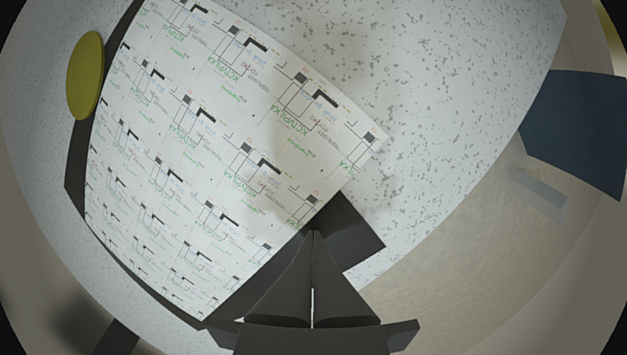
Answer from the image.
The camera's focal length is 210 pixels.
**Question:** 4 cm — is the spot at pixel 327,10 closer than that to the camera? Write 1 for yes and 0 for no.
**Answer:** 0

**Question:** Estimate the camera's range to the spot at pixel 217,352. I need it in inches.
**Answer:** Approx. 9.6 in.

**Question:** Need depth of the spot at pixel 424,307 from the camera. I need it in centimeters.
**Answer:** Approx. 138.3 cm.

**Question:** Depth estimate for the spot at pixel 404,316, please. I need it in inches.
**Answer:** Approx. 55.8 in.

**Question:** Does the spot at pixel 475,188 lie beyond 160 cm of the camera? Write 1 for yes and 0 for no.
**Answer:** 0

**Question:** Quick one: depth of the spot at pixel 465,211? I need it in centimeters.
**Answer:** Approx. 104.8 cm.

